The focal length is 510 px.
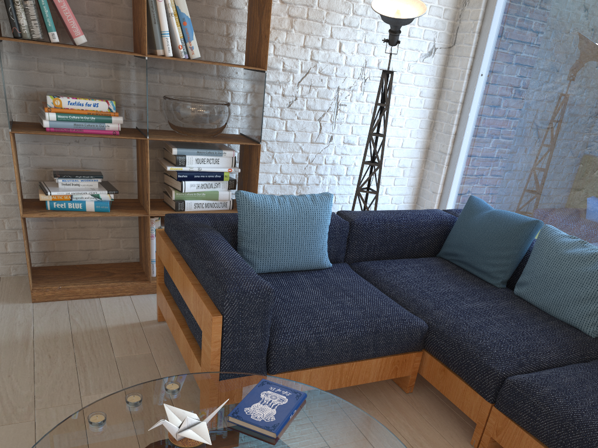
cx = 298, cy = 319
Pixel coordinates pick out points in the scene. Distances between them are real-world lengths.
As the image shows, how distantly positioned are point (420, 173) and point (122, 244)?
2.38 m

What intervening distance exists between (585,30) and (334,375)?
98.8 inches

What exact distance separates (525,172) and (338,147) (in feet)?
4.23

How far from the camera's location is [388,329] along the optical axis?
2.25 metres

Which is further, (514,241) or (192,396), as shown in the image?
(514,241)

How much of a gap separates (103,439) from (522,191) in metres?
3.10

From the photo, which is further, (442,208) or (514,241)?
(442,208)

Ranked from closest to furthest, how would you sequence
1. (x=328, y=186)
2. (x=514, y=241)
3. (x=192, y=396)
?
(x=192, y=396) → (x=514, y=241) → (x=328, y=186)

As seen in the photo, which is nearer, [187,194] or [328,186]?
[187,194]

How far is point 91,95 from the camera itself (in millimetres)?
2786

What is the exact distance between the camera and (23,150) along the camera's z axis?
9.50ft

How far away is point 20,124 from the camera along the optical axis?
270 centimetres

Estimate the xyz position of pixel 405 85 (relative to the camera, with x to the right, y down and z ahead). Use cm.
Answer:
(78, -171, 372)

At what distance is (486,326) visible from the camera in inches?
90.0

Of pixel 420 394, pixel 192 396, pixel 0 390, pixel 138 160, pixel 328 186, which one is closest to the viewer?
pixel 192 396

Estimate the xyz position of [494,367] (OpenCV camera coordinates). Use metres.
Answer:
(0.78, 0.20, 2.04)

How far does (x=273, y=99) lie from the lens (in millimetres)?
3363

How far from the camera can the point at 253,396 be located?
1.60 metres

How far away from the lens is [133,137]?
274 cm

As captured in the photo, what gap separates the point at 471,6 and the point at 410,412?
9.59 feet

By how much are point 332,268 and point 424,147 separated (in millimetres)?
1877

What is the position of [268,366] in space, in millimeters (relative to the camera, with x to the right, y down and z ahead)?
(-122, 191, 2060)

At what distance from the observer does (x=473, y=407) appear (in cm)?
216
